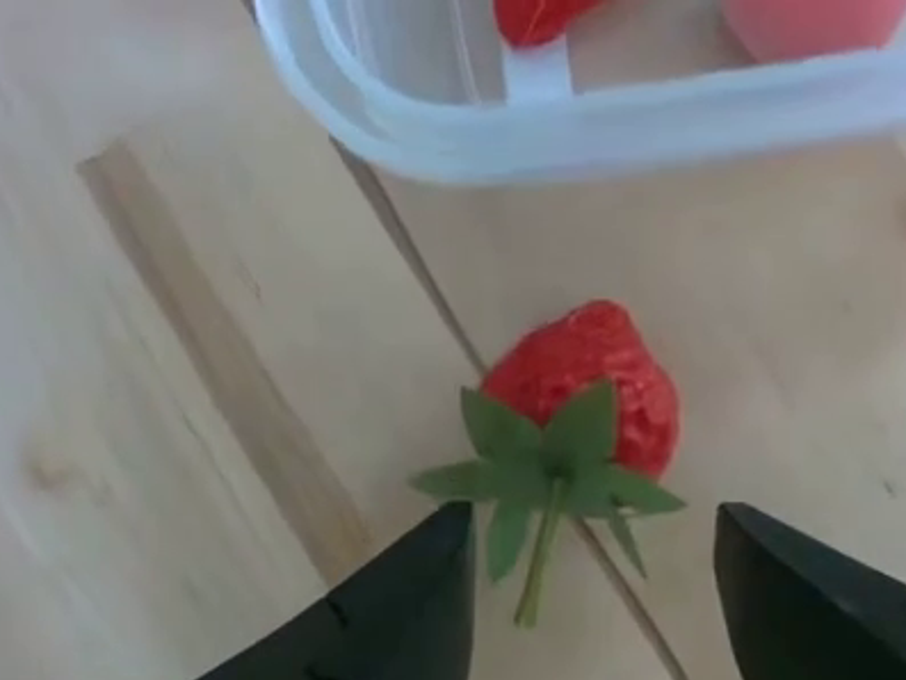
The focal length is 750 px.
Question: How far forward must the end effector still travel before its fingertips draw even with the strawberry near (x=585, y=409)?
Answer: about 0.010 m

